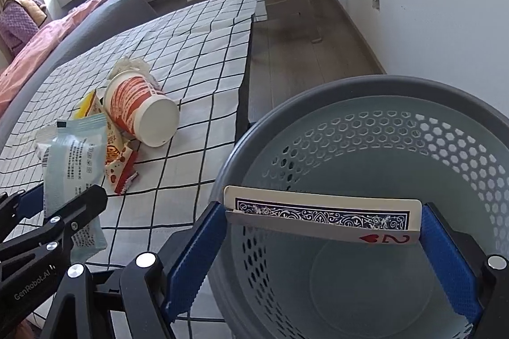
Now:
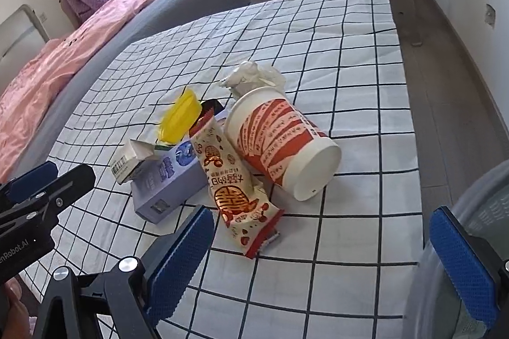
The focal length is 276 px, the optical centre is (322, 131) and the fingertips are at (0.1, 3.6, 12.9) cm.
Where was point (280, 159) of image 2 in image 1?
[130, 113]
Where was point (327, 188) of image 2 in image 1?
[173, 138]
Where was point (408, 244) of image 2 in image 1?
[220, 166]
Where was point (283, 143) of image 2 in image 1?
[133, 101]
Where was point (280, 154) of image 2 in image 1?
[130, 109]
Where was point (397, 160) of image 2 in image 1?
[223, 109]
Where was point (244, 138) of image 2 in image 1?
[113, 106]
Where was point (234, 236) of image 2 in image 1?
[107, 177]
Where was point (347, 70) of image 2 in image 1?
[205, 56]
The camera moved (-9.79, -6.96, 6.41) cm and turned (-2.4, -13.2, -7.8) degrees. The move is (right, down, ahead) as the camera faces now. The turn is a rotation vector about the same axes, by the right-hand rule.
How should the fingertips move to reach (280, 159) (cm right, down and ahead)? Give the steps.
Match in image 1: (130, 113)
Lens distortion: too large to triangulate
Estimated depth ≈ 19.3 cm
Right of the camera = (x - centre x) * depth / focal length = (280 - 322) * 19.3 / 276 = -2.9 cm
Down from the camera = (y - centre y) * depth / focal length = (159 - 131) * 19.3 / 276 = 2.0 cm
From the fingertips = (right, down, depth) - fingertips = (-2.9, 2.0, 19.3) - (0.1, 3.6, 12.9) = (-3.0, -1.6, 6.4) cm
Between the fingers? no
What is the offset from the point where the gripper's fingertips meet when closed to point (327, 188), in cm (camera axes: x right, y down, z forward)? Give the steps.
Match in image 1: (173, 138)
Lens distortion: too large to triangulate
Estimated depth ≈ 22.7 cm
Right of the camera = (x - centre x) * depth / focal length = (327 - 322) * 22.7 / 276 = 0.4 cm
Down from the camera = (y - centre y) * depth / focal length = (188 - 131) * 22.7 / 276 = 4.7 cm
From the fingertips = (right, down, depth) - fingertips = (0.4, 4.7, 22.7) - (0.1, 3.6, 12.9) = (0.3, 1.1, 9.8) cm
Between the fingers? no
